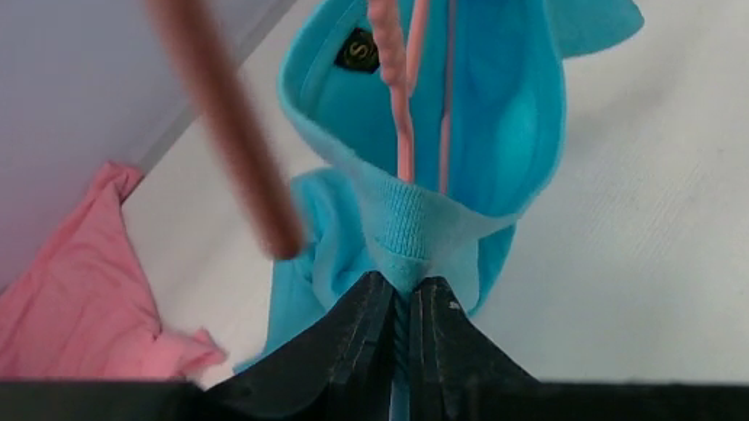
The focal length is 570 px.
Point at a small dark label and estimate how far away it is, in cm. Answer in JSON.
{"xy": [357, 54], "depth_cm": 20.8}
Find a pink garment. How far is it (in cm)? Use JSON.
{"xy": [79, 315], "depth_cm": 58.2}
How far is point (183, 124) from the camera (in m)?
0.66
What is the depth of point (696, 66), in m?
0.53
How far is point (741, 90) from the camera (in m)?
0.51
